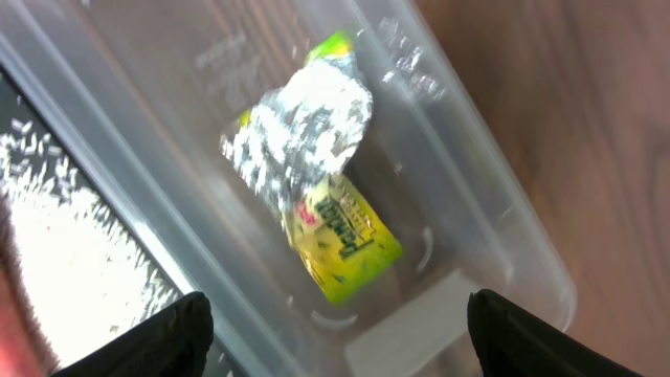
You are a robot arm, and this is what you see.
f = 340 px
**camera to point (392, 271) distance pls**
24.4 centimeters

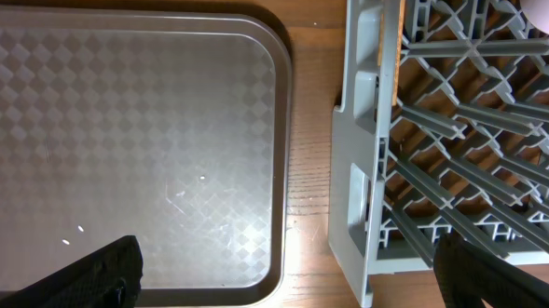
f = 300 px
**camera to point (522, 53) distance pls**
24.0 centimeters

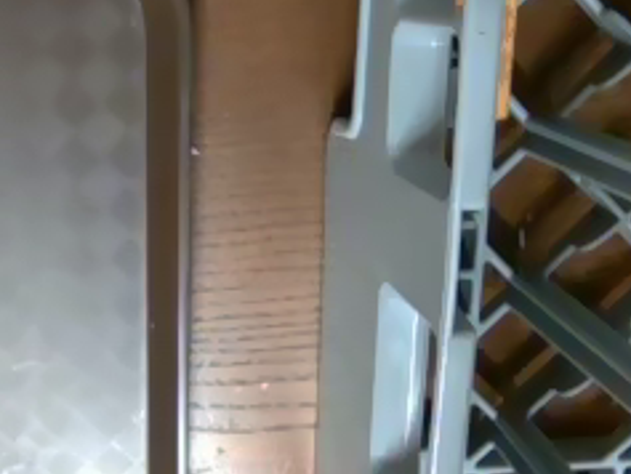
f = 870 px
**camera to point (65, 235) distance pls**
28.4 centimeters

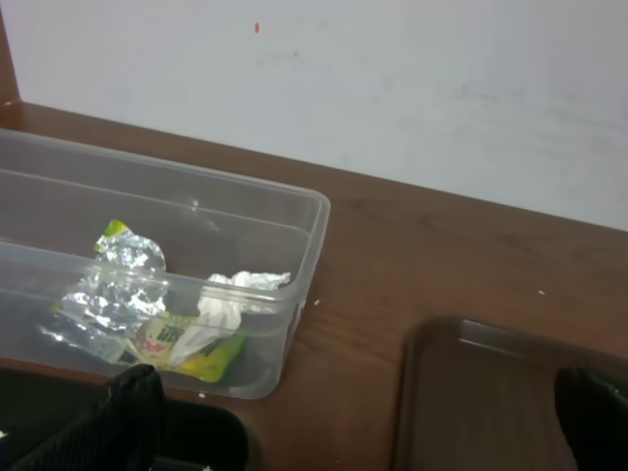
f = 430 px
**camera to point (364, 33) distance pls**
53.2 centimeters

